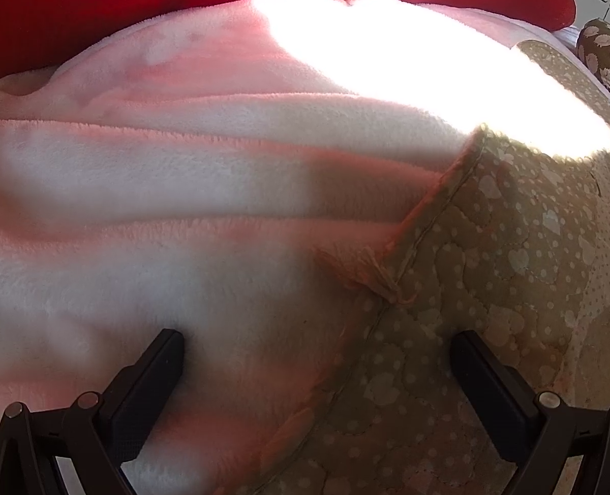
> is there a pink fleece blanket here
Yes
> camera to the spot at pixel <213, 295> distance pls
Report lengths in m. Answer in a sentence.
The camera depth at the spot at pixel <213, 295> is 0.094 m.
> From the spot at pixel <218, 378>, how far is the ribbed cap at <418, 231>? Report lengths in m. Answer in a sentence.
The camera can't see the ribbed cap from here.
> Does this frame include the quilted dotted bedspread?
Yes
